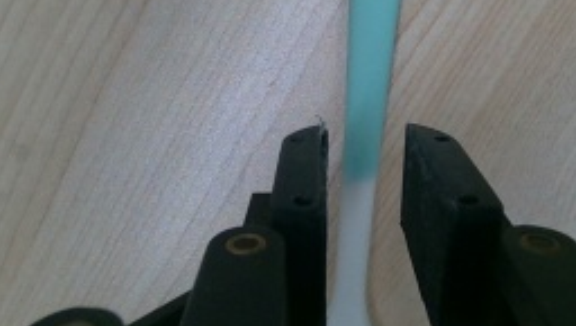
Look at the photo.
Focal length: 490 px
the slim teal-and-white plastic utensil @ (376, 39) depth = 13 cm
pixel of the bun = bun not found
